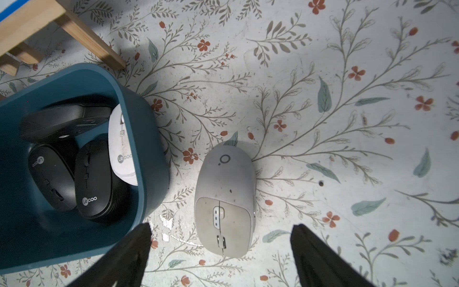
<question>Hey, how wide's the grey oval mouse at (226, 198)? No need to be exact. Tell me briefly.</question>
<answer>Close to 0.06 meters.</answer>
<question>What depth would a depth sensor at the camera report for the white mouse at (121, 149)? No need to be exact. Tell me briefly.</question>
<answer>About 0.18 meters.</answer>
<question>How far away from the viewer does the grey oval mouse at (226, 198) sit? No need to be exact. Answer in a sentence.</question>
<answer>The depth is 0.15 meters.</answer>
